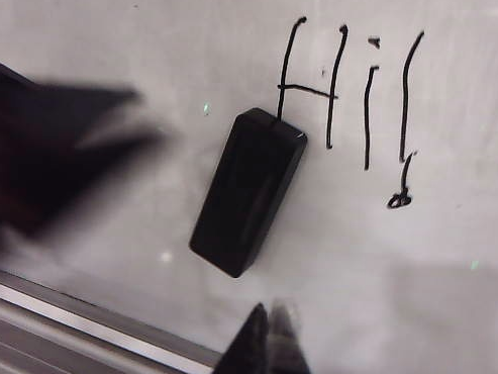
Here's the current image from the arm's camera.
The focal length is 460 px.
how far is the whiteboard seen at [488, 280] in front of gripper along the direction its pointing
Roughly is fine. 15 cm
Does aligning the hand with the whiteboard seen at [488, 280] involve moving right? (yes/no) Yes
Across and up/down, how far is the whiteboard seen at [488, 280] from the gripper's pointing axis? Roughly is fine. Right: 13 cm, down: 16 cm
